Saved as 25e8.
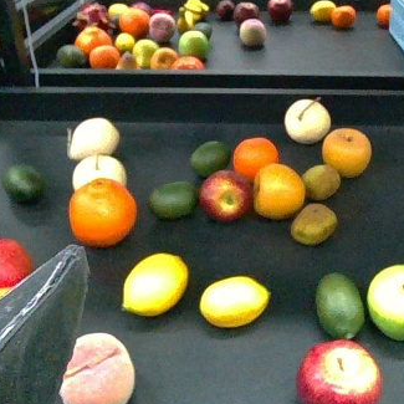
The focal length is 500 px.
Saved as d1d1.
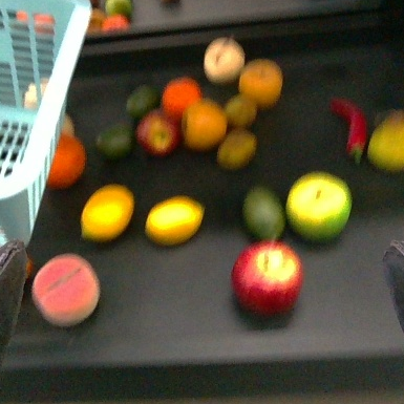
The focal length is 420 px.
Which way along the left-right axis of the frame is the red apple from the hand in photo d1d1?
right
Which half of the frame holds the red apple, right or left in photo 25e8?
right
